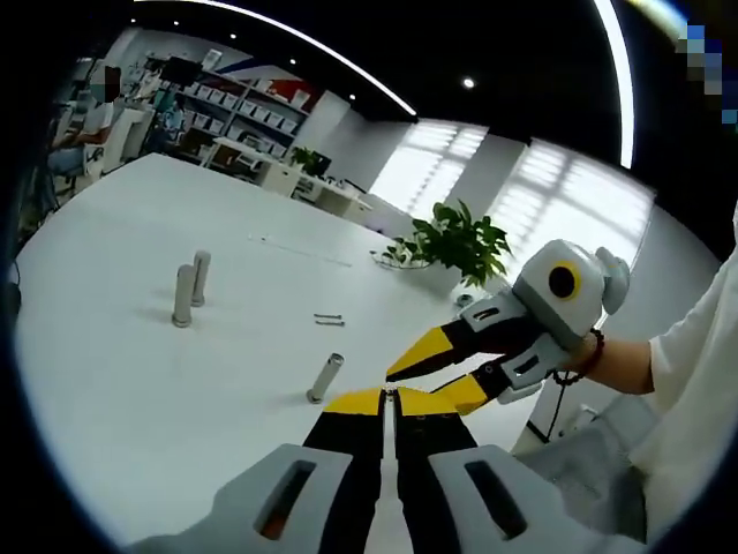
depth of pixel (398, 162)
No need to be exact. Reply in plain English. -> Pixel (398, 162) sits about 4.1 m away.
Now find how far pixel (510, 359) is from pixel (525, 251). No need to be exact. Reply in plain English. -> That's roughly 2.6 m.
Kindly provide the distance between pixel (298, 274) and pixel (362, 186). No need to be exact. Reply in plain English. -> My estimate is 4.5 m.
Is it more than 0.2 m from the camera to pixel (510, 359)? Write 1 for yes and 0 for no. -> 0
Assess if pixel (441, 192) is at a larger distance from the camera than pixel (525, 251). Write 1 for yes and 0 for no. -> 1
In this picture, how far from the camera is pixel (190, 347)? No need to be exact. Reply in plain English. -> 0.2 m or so.
